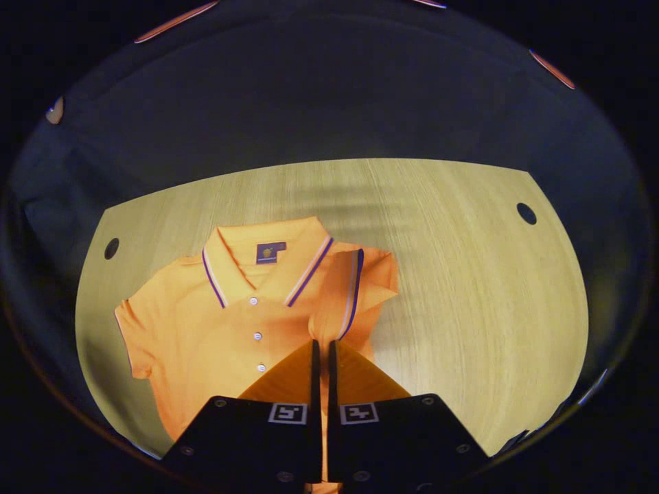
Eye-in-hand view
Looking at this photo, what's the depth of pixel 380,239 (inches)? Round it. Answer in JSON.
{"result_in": 12}

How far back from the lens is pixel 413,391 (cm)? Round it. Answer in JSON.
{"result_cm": 19}

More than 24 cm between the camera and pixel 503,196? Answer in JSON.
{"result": true}

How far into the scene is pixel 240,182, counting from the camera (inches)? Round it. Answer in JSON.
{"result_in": 14}

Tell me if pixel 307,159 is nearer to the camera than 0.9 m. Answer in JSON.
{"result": true}

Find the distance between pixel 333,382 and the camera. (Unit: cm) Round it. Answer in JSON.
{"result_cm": 9}

